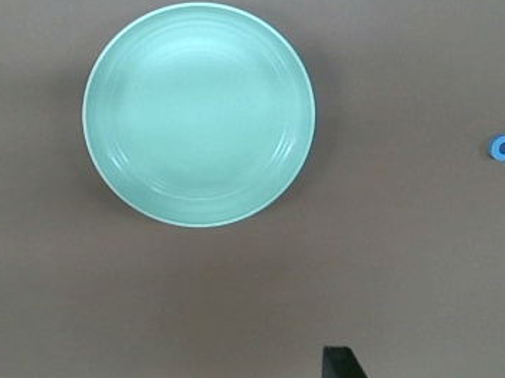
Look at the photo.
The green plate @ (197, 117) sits 34.9 cm from the gripper's fingertips.
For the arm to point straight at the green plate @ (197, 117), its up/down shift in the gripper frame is 6.1 cm up.
